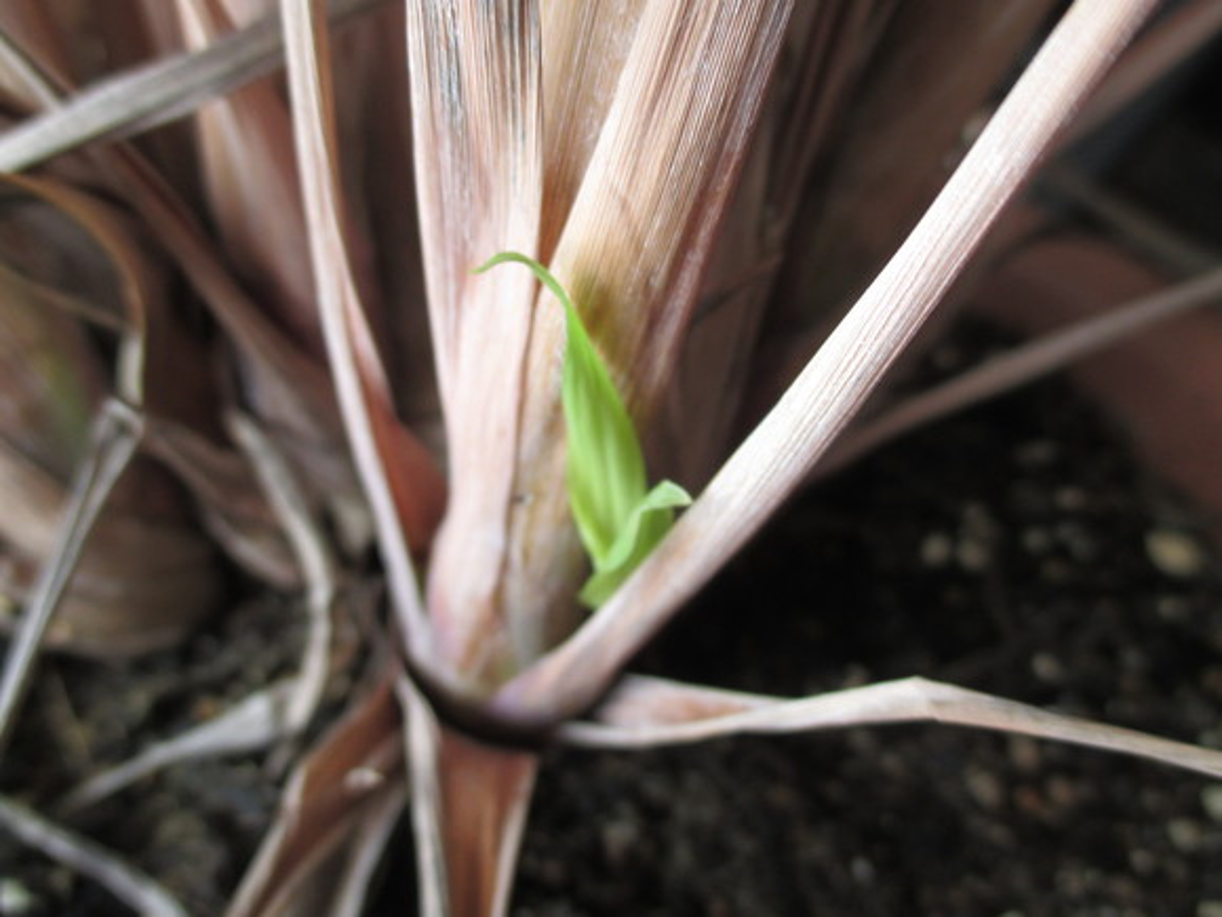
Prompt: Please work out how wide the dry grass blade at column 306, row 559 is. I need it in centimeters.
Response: The dry grass blade at column 306, row 559: about 0.4 cm.

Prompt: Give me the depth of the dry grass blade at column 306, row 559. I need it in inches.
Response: It's 5.6 in away.

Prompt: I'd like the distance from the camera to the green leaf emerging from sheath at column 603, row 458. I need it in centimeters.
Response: 10.4 cm.

